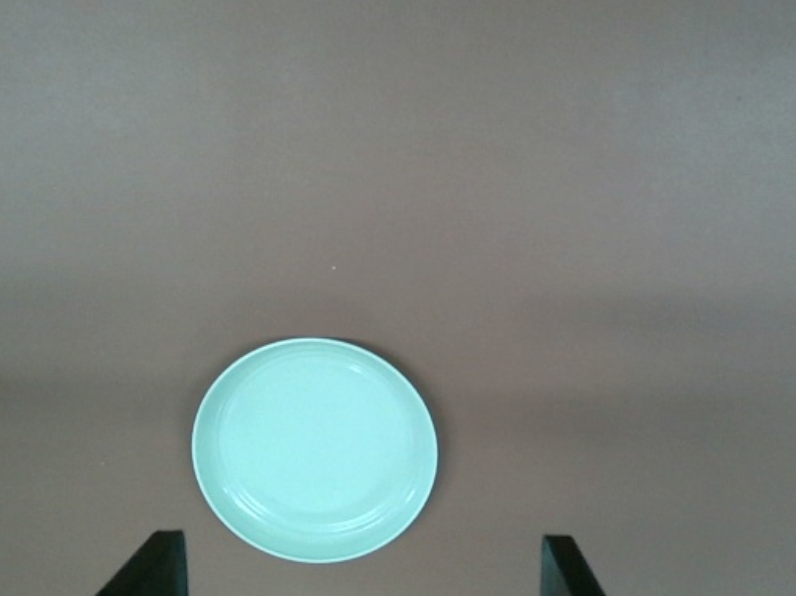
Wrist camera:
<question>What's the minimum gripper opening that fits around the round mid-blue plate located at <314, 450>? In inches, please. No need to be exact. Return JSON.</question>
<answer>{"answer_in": 8}</answer>
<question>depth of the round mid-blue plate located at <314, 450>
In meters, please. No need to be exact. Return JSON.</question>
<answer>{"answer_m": 0.51}</answer>
